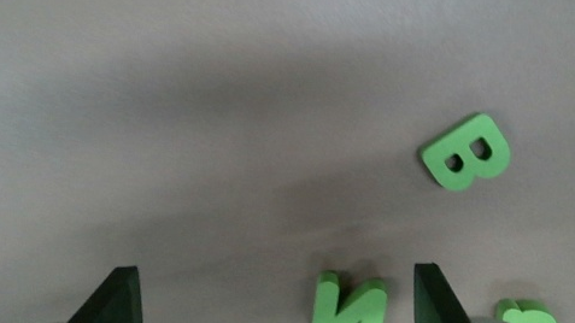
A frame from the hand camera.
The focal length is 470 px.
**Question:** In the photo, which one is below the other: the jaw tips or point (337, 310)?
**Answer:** Point (337, 310) appears below the jaw tips in the photo.

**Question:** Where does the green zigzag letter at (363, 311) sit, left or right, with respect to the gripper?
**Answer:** Right, I think.

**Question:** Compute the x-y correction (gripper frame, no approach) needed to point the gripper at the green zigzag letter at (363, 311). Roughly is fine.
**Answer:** It's 0.03 m to the right and 0.03 m down in the gripper's frame.

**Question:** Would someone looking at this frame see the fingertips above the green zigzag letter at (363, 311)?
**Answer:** Yes.

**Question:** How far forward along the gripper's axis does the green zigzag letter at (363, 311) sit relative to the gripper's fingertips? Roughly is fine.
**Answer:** Estimated 0.03 m.

